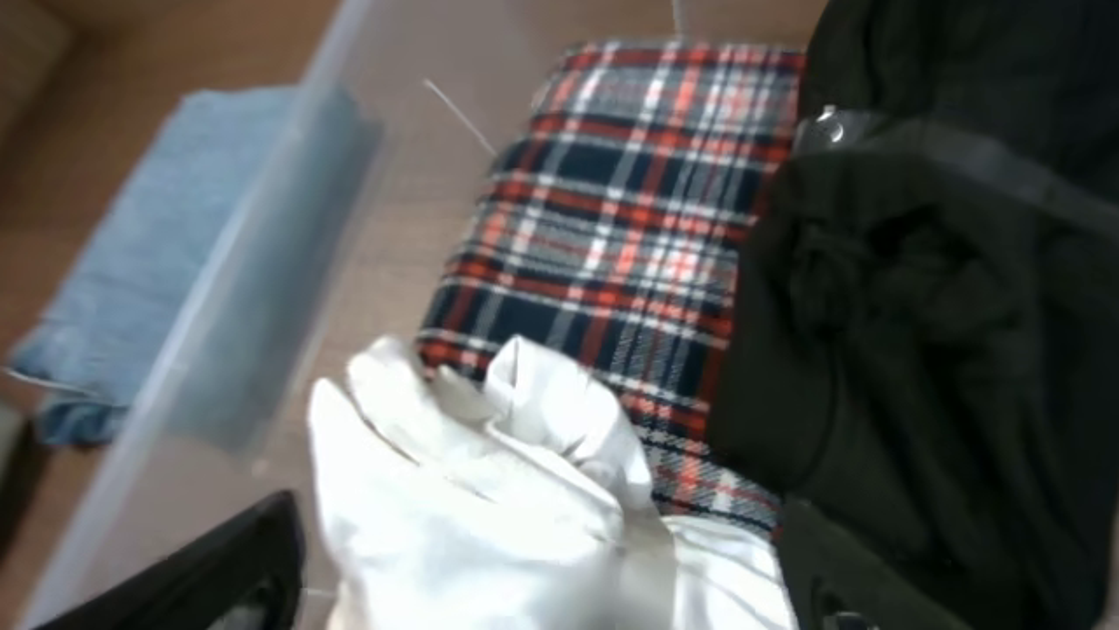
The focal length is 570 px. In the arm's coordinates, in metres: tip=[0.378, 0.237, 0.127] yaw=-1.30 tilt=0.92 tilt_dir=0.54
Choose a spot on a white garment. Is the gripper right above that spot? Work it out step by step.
White garment: pixel (507, 473)
Going straight down, the gripper lands at: (637, 546)
Offset right in the picture ≈ -0.032 m
Offset up in the picture ≈ 0.018 m
Picture right, in the arm's axes = (cos(yaw), sin(yaw)) = (cos(-1.30), sin(-1.30)) = (0.267, -0.964)
Picture up, in the arm's axes = (-sin(yaw), cos(yaw)) = (0.964, 0.267)
Move = offset right * picture right + offset up * picture up = -0.032 * (0.267, -0.964) + 0.018 * (0.964, 0.267) = (0.009, 0.036) m
Goal = tip + move = (0.378, 0.237) + (0.009, 0.036) = (0.387, 0.273) m
Length of the move = sqrt(0.009^2 + 0.036^2) = 0.037 m
Lined up (within 0.02 m)? 0.037 >= 0.02, so no
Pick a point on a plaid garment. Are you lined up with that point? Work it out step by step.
Plaid garment: pixel (632, 209)
Going straight down, the gripper lands at: (637, 546)
Offset right in the picture ≈ 0.001 m
Offset up in the picture ≈ 0.120 m
Picture right, in the arm's axes = (cos(yaw), sin(yaw)) = (cos(-1.30), sin(-1.30)) = (0.267, -0.964)
Picture up, in the arm's axes = (-sin(yaw), cos(yaw)) = (0.964, 0.267)
Move = offset right * picture right + offset up * picture up = 0.001 * (0.267, -0.964) + 0.120 * (0.964, 0.267) = (0.116, 0.031) m
Goal = tip + move = (0.378, 0.237) + (0.116, 0.031) = (0.494, 0.268) m
Length of the move = sqrt(0.116^2 + 0.031^2) = 0.120 m
Lined up (within 0.02 m)? 0.120 >= 0.02, so no
